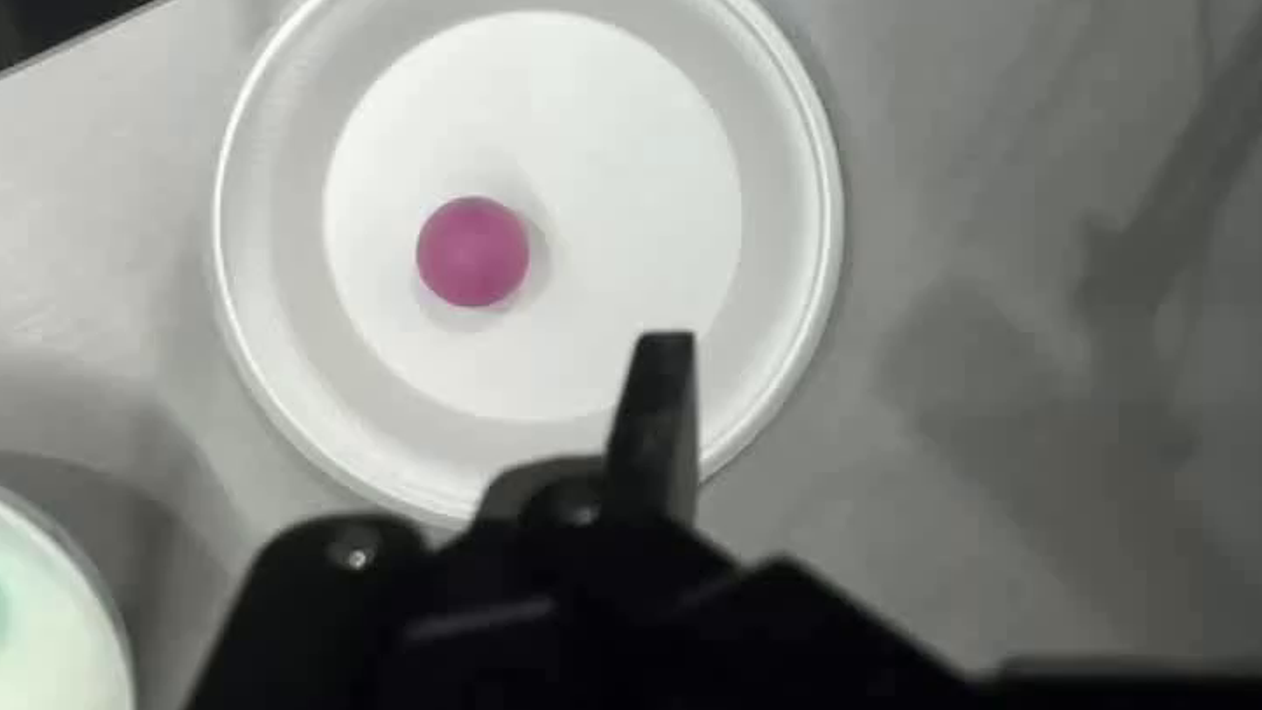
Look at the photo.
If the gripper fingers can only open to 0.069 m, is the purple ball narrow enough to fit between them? yep
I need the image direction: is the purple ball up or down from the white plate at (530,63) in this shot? down
